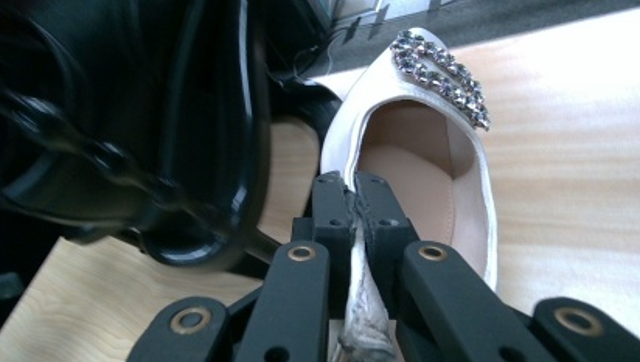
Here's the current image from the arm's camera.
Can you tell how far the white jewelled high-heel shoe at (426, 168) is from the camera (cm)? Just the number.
18
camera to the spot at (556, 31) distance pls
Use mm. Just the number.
277
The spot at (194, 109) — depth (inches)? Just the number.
8
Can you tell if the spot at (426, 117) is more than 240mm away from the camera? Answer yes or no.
no
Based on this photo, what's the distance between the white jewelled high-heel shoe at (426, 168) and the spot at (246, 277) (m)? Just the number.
0.21
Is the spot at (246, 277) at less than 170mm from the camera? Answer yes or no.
no
